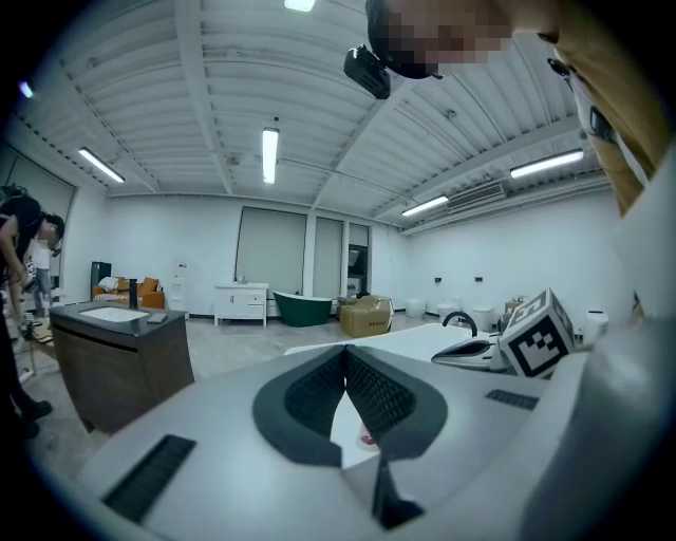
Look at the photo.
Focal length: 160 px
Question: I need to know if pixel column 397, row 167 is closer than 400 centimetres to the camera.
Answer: yes

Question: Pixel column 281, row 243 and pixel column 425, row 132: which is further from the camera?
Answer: pixel column 281, row 243

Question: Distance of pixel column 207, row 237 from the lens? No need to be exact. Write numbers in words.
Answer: two hundred seventy-seven centimetres

